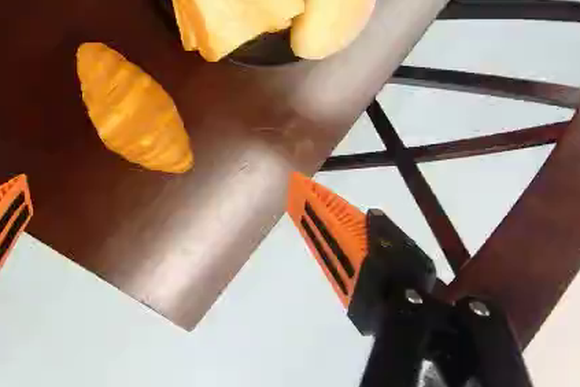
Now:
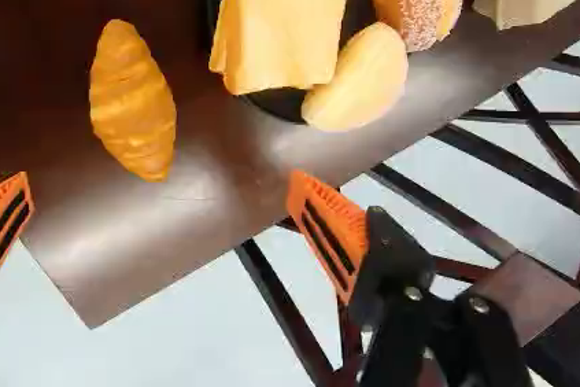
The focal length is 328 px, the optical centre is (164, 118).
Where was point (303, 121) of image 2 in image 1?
[297, 58]
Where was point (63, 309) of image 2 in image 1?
[176, 334]
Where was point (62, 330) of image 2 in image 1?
[183, 354]
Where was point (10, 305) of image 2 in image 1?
[126, 348]
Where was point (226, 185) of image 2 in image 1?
[256, 148]
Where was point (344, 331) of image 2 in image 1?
[443, 243]
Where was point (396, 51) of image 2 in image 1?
out of view
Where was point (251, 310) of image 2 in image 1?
hidden
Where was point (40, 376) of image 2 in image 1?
out of view
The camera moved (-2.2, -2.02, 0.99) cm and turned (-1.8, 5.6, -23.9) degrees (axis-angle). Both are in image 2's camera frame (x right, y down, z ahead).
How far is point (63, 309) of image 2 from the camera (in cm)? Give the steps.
Match in image 1: (176, 334)
Lens distortion: small
Corrected for the turn = (176, 334) rotated by (1.8, -5.6, 23.9) degrees = (59, 303)
Shift in y = 303 − 309 = -6 px, too small to triangulate
Estimated depth ≈ 130.1 cm
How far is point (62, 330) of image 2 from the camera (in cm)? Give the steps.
Match in image 1: (183, 354)
Lens distortion: small
Corrected for the turn = (183, 354) rotated by (1.8, -5.6, 23.9) degrees = (57, 323)
Shift in y = 323 − 330 = -7 px, too small to triangulate
Estimated depth ≈ 133.1 cm
